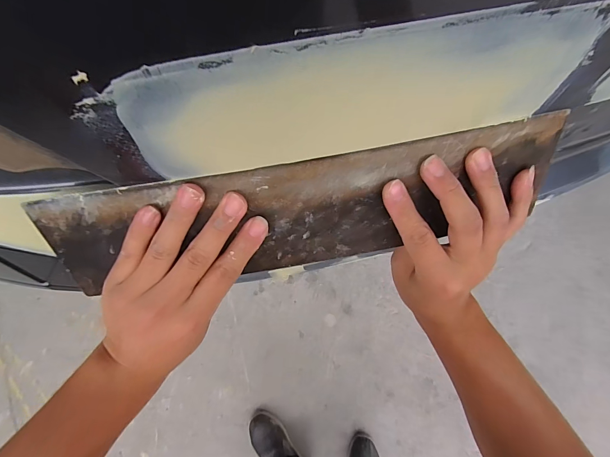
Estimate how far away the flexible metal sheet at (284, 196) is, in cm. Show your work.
Edge pixels: (51, 247), (552, 158)
Real size: about 37.5 cm
Size in pixels = sqrt((552 - 51)^2 + (247 - 158)^2) = 509 px
Focal length: about 320 px
Distance from the camera = focal length * real size / size in pixels = 320 * 37.5 / 509 = 23.6 cm
